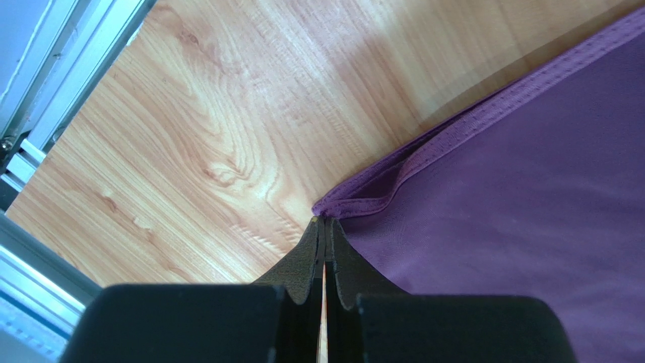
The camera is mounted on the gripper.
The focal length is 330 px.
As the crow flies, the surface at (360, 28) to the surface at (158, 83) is 0.093 m.
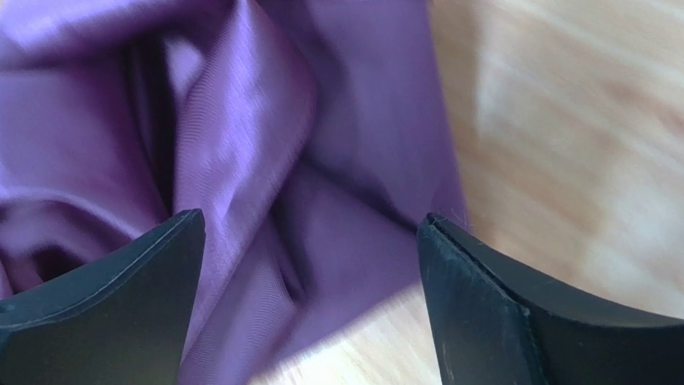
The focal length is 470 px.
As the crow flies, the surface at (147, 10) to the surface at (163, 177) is 0.069 m.
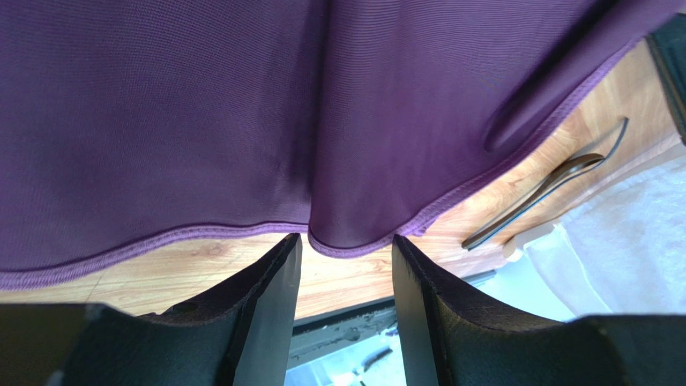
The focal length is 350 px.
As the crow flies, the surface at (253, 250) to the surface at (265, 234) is 0.019 m.
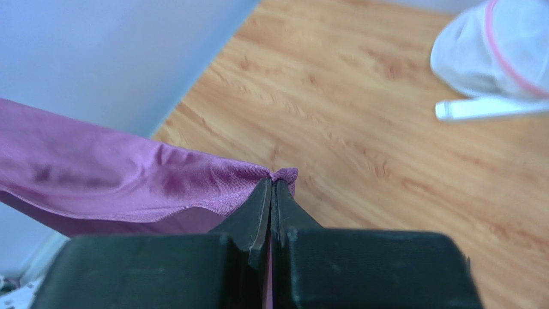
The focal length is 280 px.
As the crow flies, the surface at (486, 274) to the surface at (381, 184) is 0.180 m.
